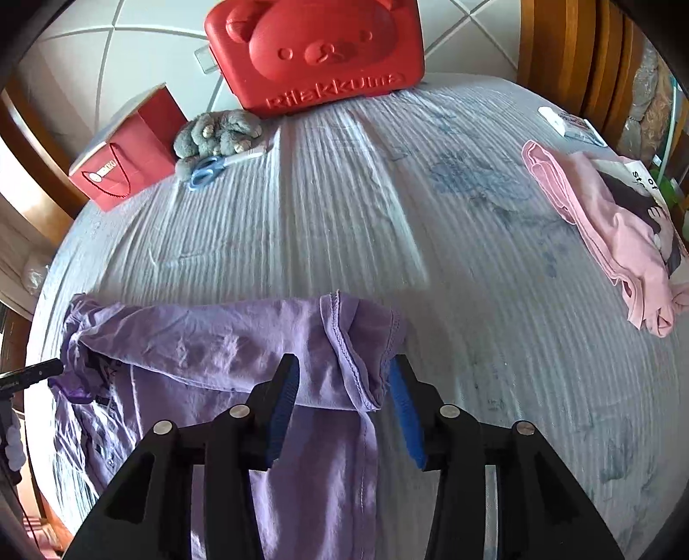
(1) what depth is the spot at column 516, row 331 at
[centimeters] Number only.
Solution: 16.0
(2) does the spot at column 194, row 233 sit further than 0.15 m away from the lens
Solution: Yes.
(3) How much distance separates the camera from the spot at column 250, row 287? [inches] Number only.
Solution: 8.7
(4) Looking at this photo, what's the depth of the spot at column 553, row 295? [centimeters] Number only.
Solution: 16.3
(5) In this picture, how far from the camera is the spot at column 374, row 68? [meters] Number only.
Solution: 0.276
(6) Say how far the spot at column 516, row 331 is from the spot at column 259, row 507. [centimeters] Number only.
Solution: 22.1
